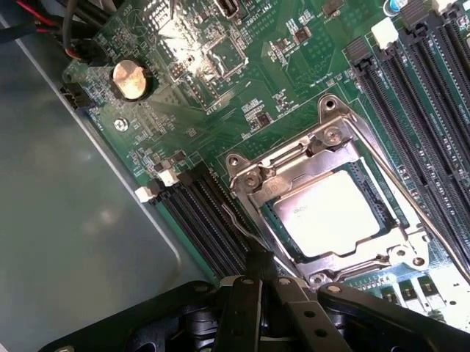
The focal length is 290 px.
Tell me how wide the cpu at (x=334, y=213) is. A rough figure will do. about 4 centimeters
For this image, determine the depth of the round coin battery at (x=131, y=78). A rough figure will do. about 15 centimeters
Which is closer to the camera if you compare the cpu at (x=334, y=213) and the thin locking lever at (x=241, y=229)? the cpu
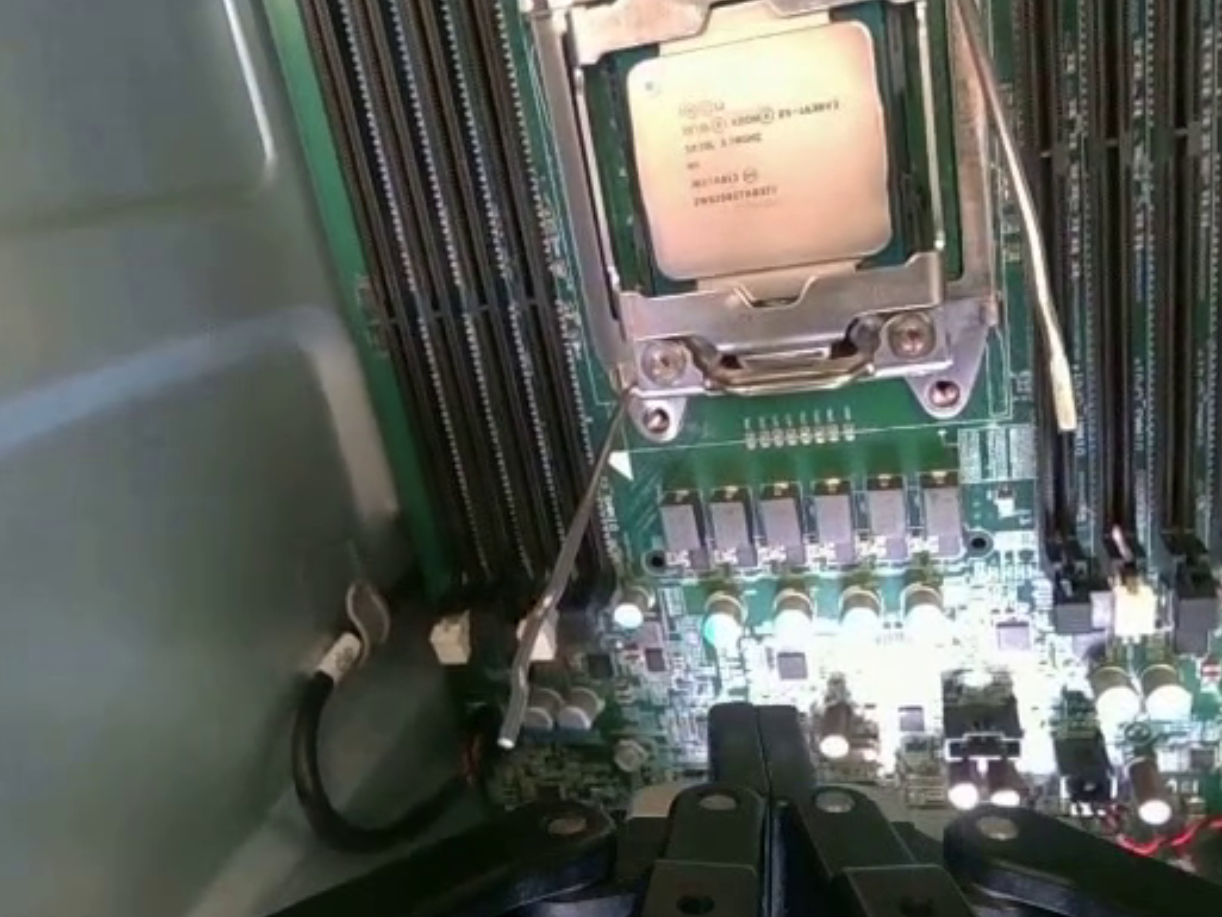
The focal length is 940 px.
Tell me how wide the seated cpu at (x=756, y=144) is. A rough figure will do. about 4 centimeters
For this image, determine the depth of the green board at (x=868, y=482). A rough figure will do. about 18 centimeters
